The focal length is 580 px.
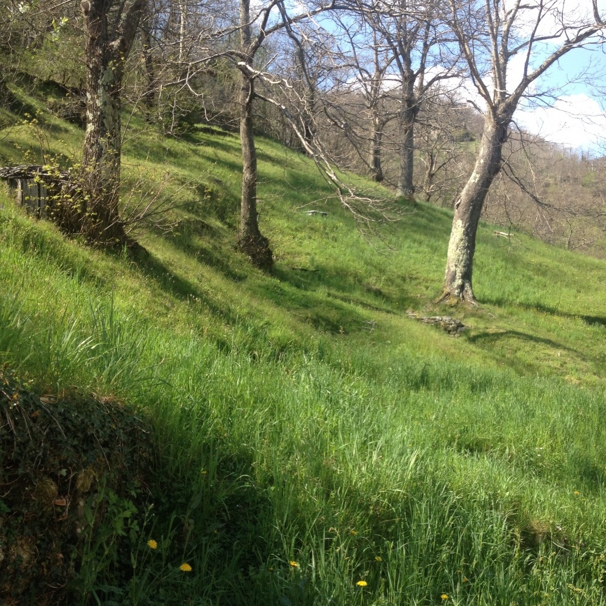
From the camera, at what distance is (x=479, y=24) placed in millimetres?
16266

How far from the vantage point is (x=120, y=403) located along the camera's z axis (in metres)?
3.43

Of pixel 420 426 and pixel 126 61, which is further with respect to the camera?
pixel 126 61

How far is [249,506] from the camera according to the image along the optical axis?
12.0ft

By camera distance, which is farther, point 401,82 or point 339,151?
point 339,151

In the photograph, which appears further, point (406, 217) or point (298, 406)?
point (406, 217)

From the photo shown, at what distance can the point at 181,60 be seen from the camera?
1182 centimetres

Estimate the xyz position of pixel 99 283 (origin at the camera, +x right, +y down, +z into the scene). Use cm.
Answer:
(-260, -24, 746)

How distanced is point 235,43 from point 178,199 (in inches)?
195

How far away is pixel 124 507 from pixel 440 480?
2.32m

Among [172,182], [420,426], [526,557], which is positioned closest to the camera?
[526,557]

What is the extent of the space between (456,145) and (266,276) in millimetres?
12764

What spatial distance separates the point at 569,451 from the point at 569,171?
59.9 meters

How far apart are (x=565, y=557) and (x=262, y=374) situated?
9.55ft

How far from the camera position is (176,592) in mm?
2961

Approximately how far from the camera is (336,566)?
3.37 m

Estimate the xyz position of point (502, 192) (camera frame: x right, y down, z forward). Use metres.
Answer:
(6.61, -3.67, 19.41)

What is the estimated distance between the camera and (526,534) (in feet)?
14.6

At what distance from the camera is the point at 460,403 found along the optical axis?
298 inches

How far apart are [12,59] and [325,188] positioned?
43.0 feet

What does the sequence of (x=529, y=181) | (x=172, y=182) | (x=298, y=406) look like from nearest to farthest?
(x=298, y=406) < (x=172, y=182) < (x=529, y=181)

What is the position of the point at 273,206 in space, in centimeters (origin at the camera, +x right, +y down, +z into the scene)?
(-106, -348, 2103)

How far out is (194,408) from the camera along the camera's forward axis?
13.3 ft
